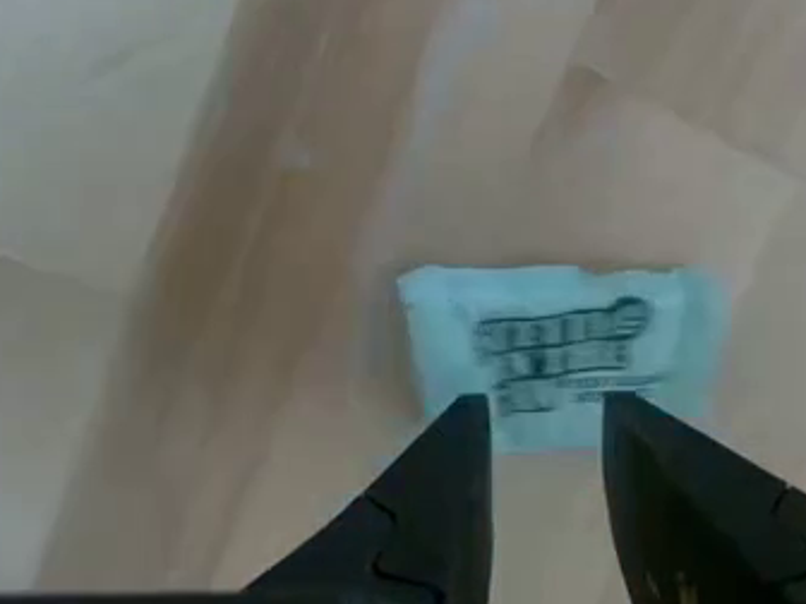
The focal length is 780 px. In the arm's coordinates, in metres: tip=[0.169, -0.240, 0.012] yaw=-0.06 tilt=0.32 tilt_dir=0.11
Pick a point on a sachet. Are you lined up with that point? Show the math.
Sachet: at (562, 341)
Going straight down, the gripper lands at: (490, 360)
Offset right in the picture ≈ 0.013 m
Offset up in the picture ≈ 0.002 m
Picture right, in the arm's axes = (cos(yaw), sin(yaw)) = (cos(-0.06), sin(-0.06)) = (0.998, -0.060)
Picture up, in the arm's axes = (-sin(yaw), cos(yaw)) = (0.060, 0.998)
Move = offset right * picture right + offset up * picture up = 0.013 * (0.998, -0.060) + 0.002 * (0.060, 0.998) = (0.013, 0.001) m
New position = tip + move = (0.169, -0.240) + (0.013, 0.001) = (0.182, -0.239) m
Distance to move = sqrt(0.013^2 + 0.001^2) = 0.013 m
Lined up (within 0.02 m)? 0.013 < 0.02, so yes
